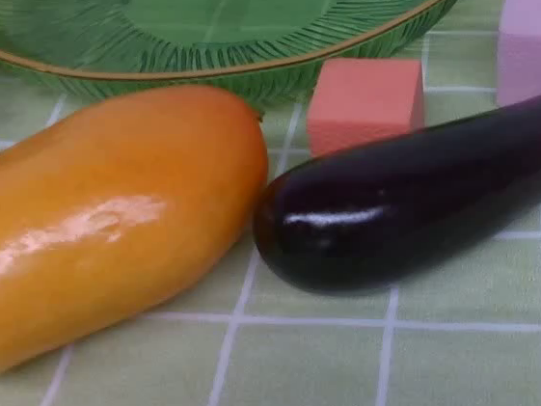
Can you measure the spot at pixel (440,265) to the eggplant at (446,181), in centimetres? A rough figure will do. 3 centimetres
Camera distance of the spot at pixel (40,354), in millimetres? 261 millimetres
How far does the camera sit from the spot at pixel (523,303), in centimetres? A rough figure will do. 26 centimetres
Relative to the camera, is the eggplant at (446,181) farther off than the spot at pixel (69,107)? no
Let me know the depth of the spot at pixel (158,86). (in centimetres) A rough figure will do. 31 centimetres
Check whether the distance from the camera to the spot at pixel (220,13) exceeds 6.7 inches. yes
